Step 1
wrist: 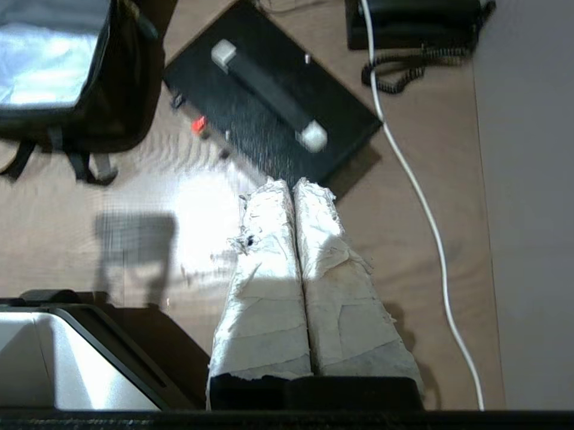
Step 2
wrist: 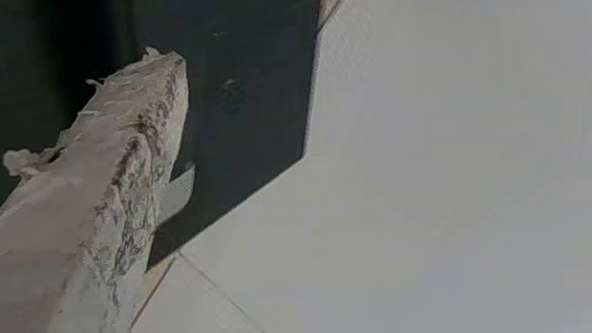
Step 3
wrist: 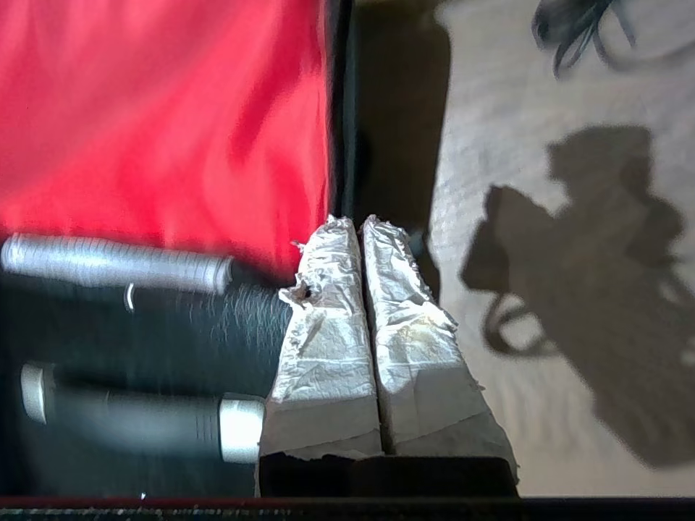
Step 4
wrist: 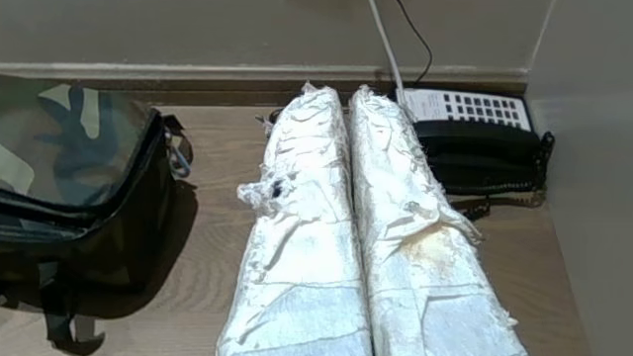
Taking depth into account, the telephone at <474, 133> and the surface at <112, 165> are 49.8 centimeters apart.
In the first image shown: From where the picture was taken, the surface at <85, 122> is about 53.5 centimeters away.
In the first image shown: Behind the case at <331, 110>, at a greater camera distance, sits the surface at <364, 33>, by 13.5 centimeters.
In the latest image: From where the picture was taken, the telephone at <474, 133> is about 91.4 centimeters away.
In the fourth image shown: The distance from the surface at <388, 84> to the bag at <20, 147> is 55.3 centimeters.
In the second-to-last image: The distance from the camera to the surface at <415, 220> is 39.5 centimeters.
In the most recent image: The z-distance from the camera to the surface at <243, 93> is 101.2 centimeters.
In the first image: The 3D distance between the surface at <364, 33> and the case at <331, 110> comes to 22.3 centimeters.
